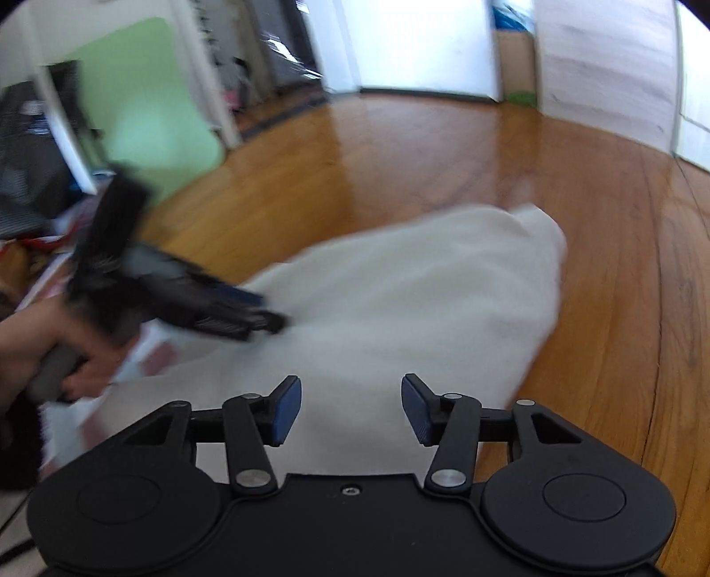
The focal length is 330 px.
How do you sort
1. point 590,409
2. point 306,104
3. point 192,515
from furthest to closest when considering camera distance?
point 306,104 > point 590,409 > point 192,515

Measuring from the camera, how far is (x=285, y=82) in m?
1.955

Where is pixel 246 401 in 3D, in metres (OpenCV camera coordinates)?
(-0.031, 0.027, 0.092)

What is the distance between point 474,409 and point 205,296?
0.524 feet

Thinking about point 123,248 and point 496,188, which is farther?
point 496,188

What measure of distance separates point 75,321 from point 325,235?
36.2 cm

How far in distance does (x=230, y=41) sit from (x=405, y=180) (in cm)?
214.4

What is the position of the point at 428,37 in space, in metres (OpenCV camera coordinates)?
(0.281, -0.972, 0.872)

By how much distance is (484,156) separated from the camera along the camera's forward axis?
570mm

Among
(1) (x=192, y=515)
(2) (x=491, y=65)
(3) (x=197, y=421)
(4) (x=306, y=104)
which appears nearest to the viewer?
(1) (x=192, y=515)

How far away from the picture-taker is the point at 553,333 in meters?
0.278

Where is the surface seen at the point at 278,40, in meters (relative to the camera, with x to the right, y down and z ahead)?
(-0.513, -1.897, 1.734)

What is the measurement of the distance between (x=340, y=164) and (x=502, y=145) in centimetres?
35.6

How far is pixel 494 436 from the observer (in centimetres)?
8.2

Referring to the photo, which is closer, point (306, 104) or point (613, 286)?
point (613, 286)

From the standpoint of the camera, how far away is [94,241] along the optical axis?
127 millimetres

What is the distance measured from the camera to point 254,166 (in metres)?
0.790

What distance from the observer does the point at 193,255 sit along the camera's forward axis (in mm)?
524

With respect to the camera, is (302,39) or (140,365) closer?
(140,365)

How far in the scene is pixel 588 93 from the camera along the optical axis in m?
0.601

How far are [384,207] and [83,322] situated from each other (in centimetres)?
43.2

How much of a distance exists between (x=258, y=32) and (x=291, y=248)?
226.2 cm

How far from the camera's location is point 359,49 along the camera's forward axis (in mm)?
1149
